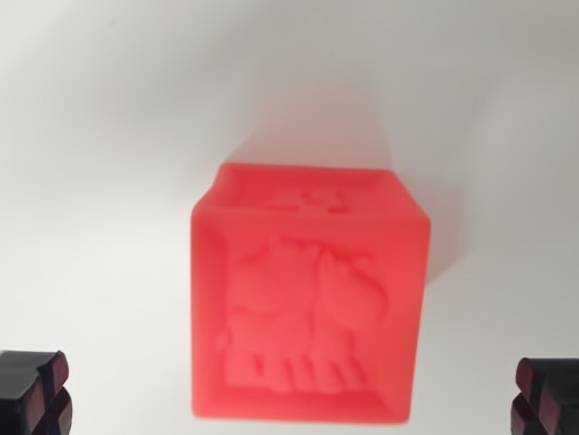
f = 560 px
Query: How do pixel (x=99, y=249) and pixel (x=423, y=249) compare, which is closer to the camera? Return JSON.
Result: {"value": "pixel (x=423, y=249)"}
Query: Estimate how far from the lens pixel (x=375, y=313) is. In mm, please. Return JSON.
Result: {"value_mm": 133}
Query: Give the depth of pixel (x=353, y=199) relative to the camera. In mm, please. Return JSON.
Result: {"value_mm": 144}
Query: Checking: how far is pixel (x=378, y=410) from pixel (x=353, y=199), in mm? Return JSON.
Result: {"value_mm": 53}
